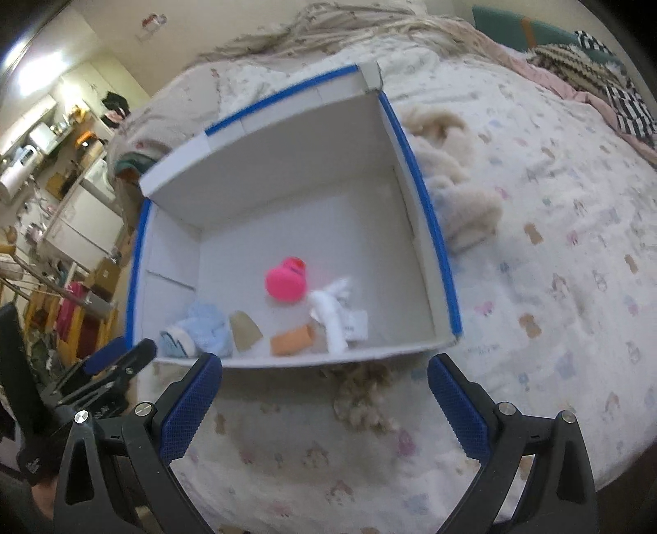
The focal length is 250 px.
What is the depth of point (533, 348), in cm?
18.0
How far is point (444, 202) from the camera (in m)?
0.231
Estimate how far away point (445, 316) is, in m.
0.147
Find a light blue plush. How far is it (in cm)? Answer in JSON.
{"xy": [197, 332], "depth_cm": 27.4}
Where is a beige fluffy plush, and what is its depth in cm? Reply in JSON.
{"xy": [455, 185], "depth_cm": 22.9}
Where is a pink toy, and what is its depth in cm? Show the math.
Pixel: (285, 281)
Edge pixels: (286, 258), (286, 303)
Apparent size = 303 - 258 = 45 px
True size ≈ 5.0 cm
Depth = focal length · true size / apparent size = 250 · 5.0 / 45 = 27.8 cm
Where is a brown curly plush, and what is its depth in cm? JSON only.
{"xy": [363, 396], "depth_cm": 22.4}
